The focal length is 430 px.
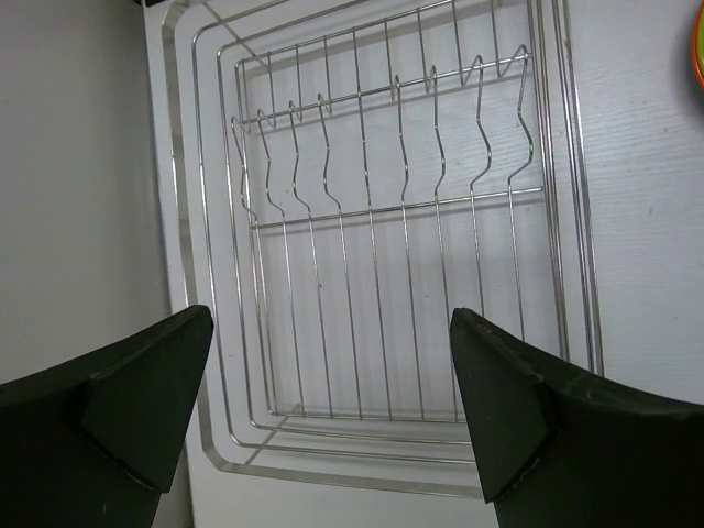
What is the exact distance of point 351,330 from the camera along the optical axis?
433mm

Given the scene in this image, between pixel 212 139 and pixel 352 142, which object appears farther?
pixel 212 139

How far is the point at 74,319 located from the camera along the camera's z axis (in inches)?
17.33

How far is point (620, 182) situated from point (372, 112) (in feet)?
0.733

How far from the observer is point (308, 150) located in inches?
17.38

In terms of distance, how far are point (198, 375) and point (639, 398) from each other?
0.388ft

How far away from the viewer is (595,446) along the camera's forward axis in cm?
6.1

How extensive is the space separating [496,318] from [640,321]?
11.0 cm

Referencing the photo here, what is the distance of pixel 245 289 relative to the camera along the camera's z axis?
0.475 m

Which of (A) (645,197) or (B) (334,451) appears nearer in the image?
(A) (645,197)

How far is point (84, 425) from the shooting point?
3.16 inches

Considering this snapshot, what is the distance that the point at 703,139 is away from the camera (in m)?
0.324

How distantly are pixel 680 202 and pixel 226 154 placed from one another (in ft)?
1.389

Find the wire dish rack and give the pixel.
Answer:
[373,210]

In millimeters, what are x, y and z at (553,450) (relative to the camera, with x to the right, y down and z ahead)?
(36, 32, 74)

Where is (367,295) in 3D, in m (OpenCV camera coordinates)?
(0.024, 0.027, 0.425)

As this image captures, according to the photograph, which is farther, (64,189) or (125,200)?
(125,200)

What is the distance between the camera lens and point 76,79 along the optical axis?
0.462 m
